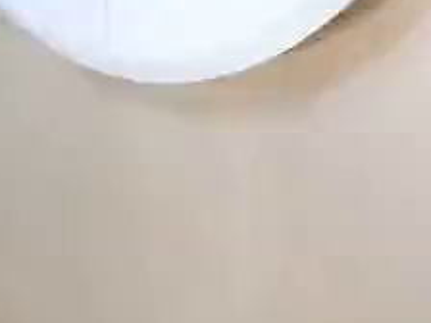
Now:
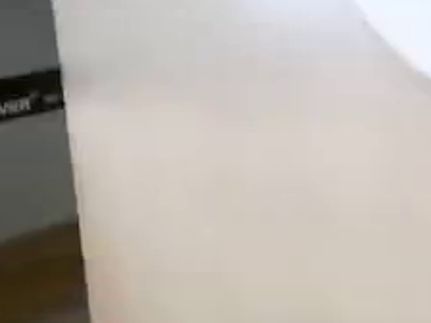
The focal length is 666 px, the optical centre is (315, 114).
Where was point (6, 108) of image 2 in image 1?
out of view
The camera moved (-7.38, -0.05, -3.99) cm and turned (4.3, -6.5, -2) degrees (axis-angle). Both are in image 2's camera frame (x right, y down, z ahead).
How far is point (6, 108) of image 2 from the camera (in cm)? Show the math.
Same point in image 1: out of view, so can't triangulate
Depth: about 37.8 cm
